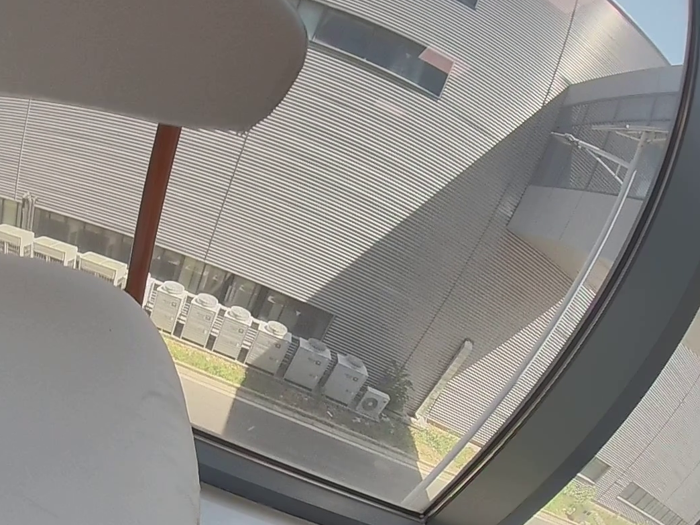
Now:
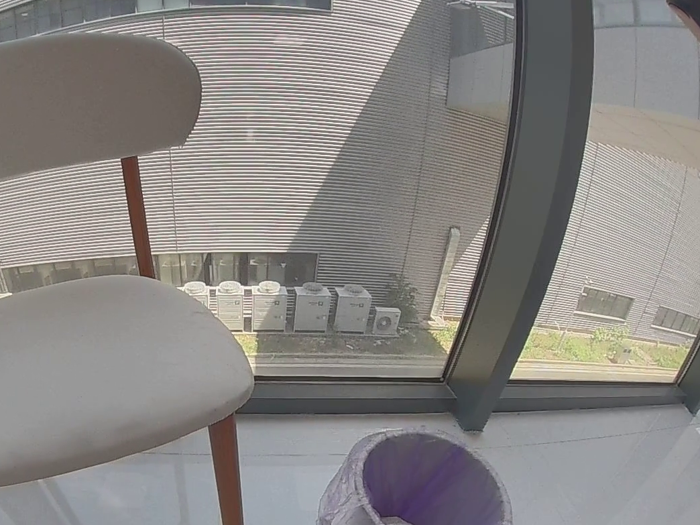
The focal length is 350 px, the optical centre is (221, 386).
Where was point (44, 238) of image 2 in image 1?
[50, 194]
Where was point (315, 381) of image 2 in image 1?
[286, 472]
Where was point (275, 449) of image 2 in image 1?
out of view
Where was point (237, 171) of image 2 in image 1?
[296, 206]
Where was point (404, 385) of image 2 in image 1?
[380, 509]
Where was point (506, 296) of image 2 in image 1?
[531, 464]
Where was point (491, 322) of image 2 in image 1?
[501, 484]
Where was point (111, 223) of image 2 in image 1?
[129, 207]
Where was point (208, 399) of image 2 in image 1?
out of view
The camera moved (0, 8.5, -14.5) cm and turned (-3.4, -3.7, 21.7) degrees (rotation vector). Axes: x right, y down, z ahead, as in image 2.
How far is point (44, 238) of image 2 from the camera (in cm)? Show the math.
Same point in image 1: (50, 194)
Lens distortion: too large to triangulate
Depth by eye ≈ 74.1 cm
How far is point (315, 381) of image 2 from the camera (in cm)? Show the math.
Same point in image 1: (286, 472)
Lens distortion: small
Corrected for the turn = (286, 472) rotated by (3.4, 3.7, -21.7) degrees = (332, 418)
Disparity in y = 418 - 381 = 37 px
Pixels from centre = 418 - 386 = 32 px
Depth = (focal length * move down - pixels from centre * move ahead) / disparity = (350 * 8.5 - 32 * (-14.5)) / 37 = (2975 - (-464)) / 37 = 3439 / 37 = 92.9 cm
